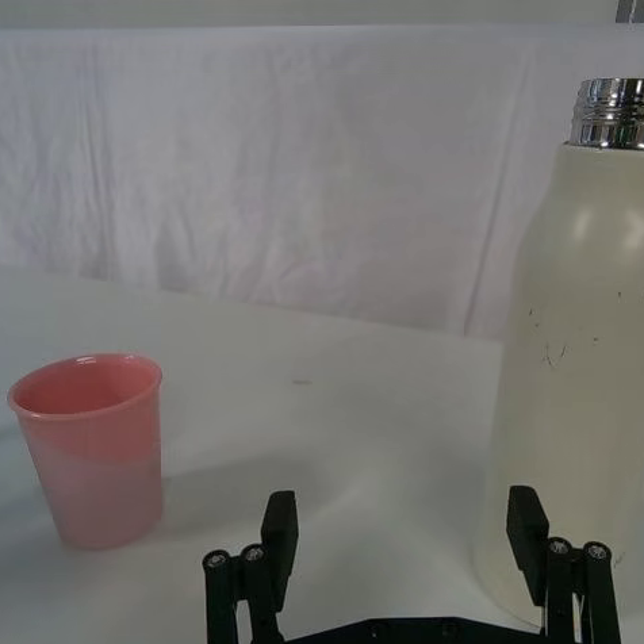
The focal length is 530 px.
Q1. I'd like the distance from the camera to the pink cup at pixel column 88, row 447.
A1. About 241 mm.

